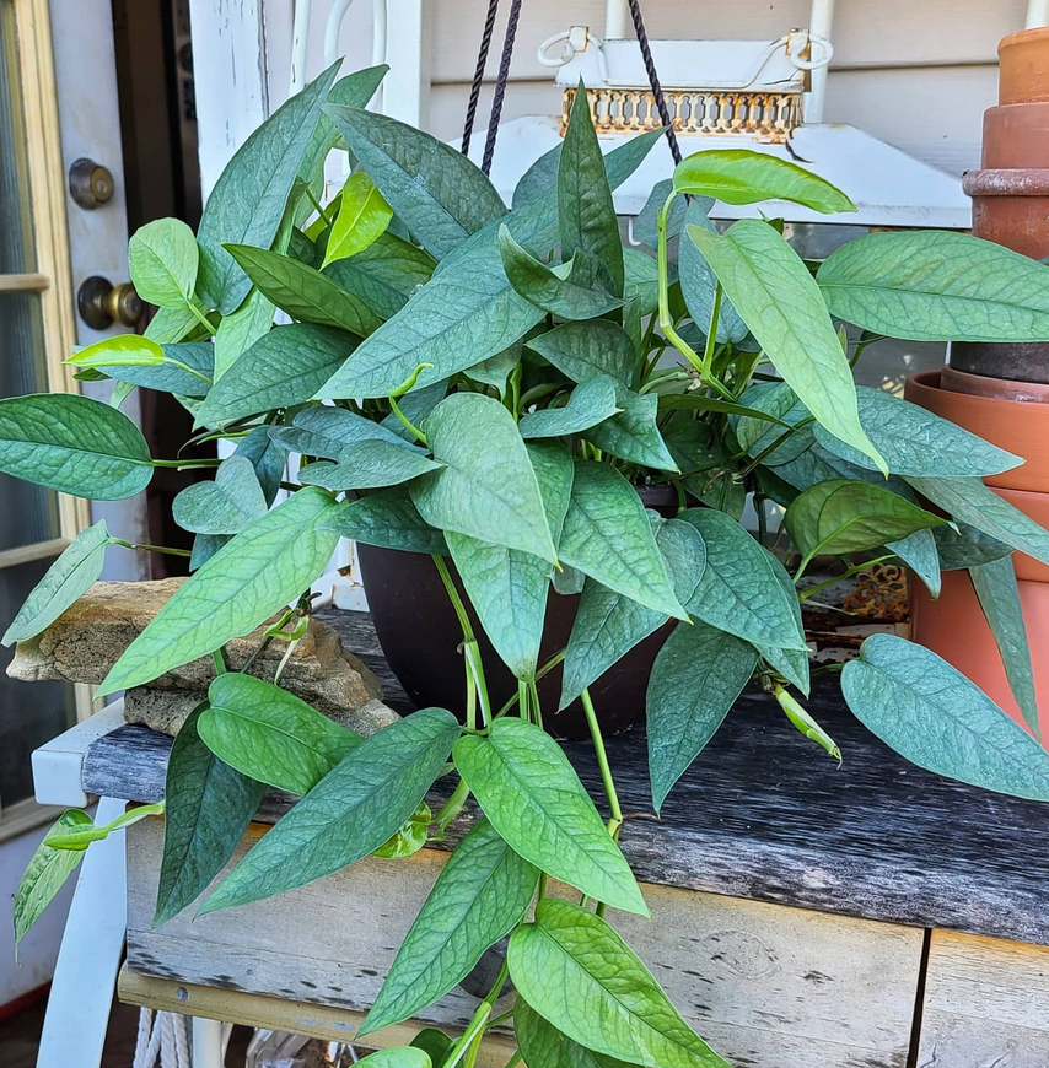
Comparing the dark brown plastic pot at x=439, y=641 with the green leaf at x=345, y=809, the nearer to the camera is the green leaf.
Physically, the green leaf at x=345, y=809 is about 169 mm in length.
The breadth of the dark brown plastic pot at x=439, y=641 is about 185 mm.
